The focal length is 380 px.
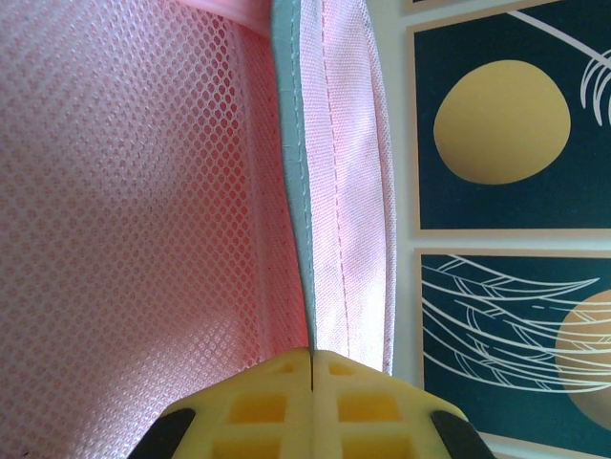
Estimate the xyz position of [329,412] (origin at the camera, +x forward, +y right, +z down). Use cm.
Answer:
(6.4, 0.4, 3.1)

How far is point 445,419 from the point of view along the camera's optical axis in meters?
0.061

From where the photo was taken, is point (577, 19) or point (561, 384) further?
point (561, 384)

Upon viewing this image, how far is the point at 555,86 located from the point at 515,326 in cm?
35.7

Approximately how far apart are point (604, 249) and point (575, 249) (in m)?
0.034

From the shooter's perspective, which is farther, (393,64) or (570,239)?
(393,64)

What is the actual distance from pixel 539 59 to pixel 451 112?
0.130 m

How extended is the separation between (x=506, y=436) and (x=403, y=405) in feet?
2.335

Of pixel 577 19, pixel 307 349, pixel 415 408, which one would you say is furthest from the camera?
pixel 577 19

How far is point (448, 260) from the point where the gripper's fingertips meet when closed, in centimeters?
57.4

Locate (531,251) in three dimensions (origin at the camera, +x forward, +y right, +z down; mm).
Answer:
(563, 342, 30)

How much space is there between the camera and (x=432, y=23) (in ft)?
1.862

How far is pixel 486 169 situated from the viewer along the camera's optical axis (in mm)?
572

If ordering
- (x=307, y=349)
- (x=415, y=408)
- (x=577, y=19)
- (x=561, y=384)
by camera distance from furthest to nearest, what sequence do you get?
(x=561, y=384)
(x=577, y=19)
(x=307, y=349)
(x=415, y=408)

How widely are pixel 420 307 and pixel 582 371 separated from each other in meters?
0.247

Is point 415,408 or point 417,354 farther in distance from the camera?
point 417,354

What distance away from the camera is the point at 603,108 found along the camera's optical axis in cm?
49.9

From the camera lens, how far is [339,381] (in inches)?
2.92

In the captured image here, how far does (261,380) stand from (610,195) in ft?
2.025

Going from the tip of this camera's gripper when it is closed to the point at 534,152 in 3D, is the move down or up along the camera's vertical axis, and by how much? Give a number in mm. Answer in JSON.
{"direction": "up", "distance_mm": 148}

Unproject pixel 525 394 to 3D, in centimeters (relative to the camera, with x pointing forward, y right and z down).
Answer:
(59.8, 35.5, 26.0)

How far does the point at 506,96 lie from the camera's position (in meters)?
0.544

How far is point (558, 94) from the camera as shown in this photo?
0.517m

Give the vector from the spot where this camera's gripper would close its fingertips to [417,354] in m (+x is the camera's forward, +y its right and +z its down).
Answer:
(0.569, 0.199, 0.181)

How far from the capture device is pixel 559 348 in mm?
567

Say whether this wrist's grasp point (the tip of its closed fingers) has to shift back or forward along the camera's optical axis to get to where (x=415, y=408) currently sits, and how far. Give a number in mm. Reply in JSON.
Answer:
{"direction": "back", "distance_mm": 29}

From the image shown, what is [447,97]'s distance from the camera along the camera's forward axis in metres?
0.577
